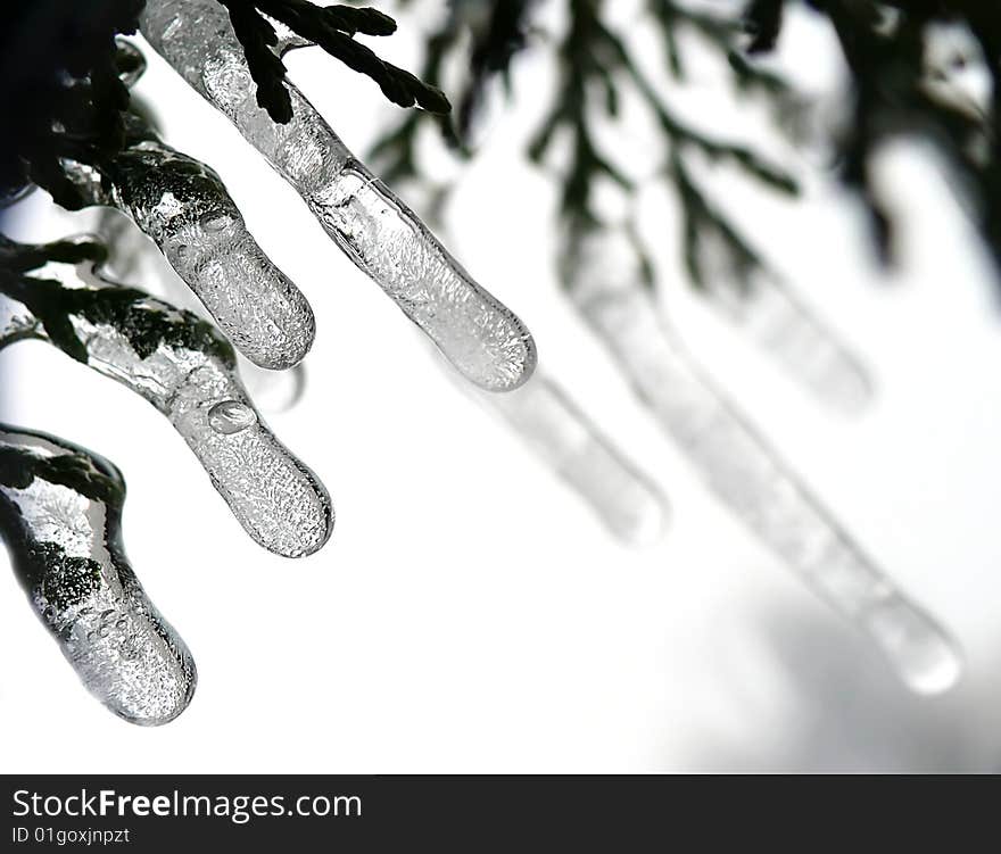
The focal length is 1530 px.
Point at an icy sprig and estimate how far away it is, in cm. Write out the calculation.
Pixel: (746, 462)
Opposite edges: (565, 247), (941, 690)
Span in the image = sqrt((941 - 565)**2 + (690 - 247)**2) = 581 px
Real span ~ 7.0 cm
Distance = focal length * real span / span in the image = 1530 * 7.0 / 581 = 18.4 cm
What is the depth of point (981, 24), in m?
0.153
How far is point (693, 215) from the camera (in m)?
0.186
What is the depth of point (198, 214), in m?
0.120
